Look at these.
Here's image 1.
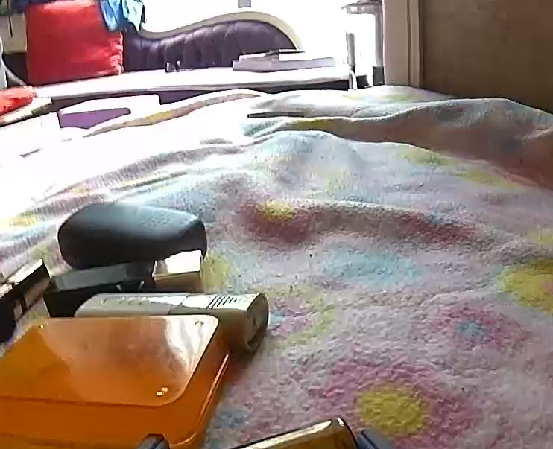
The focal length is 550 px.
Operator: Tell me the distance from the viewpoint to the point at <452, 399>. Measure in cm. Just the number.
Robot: 17.0
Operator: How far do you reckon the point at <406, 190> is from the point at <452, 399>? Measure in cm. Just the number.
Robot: 23.4
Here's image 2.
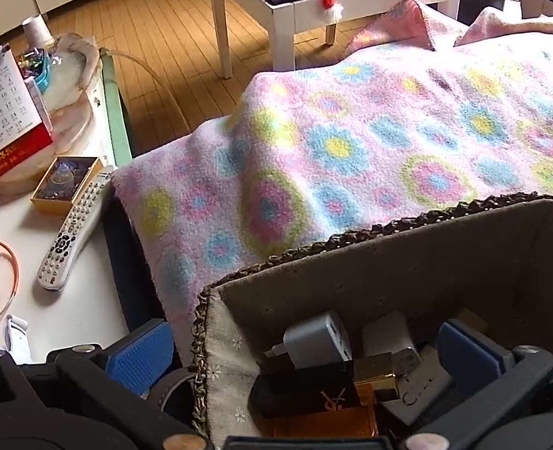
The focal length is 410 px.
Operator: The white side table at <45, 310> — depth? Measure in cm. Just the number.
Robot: 43.8
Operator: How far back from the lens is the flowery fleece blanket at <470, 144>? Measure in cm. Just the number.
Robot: 41.9
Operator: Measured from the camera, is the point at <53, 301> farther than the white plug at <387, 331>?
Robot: yes
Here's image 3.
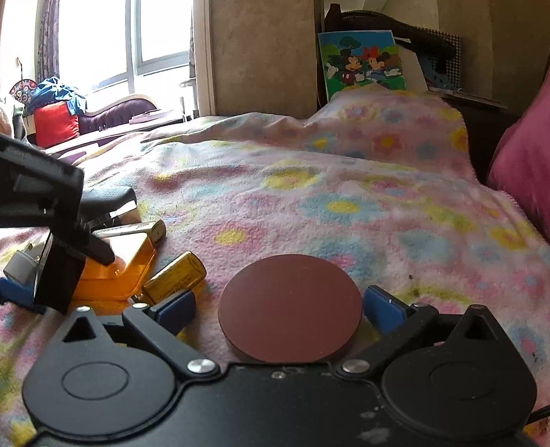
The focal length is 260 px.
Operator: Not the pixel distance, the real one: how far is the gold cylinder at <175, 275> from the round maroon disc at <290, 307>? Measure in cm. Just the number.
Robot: 7.8
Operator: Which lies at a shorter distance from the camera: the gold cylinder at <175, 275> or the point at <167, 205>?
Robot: gold cylinder at <175, 275>
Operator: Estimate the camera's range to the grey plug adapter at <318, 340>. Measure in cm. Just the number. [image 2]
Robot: 22.5
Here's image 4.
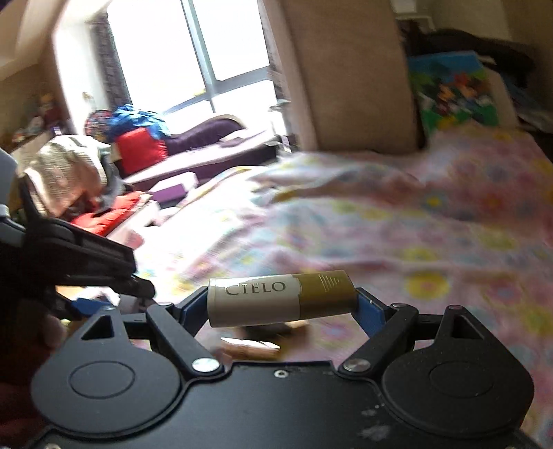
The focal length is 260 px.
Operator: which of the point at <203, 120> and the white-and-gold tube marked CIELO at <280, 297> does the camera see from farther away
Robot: point at <203, 120>
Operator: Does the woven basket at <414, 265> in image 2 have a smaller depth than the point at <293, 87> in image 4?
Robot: yes
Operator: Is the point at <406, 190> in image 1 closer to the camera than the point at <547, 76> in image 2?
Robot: yes
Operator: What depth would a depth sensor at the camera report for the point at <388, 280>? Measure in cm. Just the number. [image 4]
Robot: 32.6
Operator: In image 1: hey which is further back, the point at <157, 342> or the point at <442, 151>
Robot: point at <442, 151>
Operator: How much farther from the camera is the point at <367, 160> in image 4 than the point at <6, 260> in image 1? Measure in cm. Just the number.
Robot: 35.9
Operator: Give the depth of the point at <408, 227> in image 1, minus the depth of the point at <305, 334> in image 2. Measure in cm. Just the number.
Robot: 7.8
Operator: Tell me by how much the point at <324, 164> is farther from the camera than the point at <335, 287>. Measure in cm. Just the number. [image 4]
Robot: 61.3
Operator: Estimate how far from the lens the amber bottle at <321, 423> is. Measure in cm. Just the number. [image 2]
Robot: 21.6
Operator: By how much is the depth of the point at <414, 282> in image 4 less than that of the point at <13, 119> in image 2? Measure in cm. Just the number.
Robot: 21.0
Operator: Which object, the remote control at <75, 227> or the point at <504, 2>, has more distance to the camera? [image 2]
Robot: point at <504, 2>
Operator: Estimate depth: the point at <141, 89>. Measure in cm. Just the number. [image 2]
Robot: 121.5
